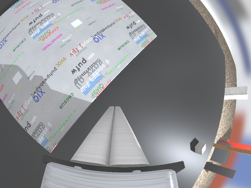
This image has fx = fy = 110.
The distance from the box at column 63, row 59 to the spot at column 133, row 45 is 75 millimeters.
In this image, the depth of the spot at column 71, row 8 is roughly 85 millimeters.
The block at column 200, row 148 is at a depth of 222 millimeters.
The spot at column 133, row 45 has a depth from the camera of 114 millimeters.
The camera sees the box at column 63, row 59 at a depth of 84 millimeters.
The estimated depth of the spot at column 187, row 136 from the camera is 221 millimeters.
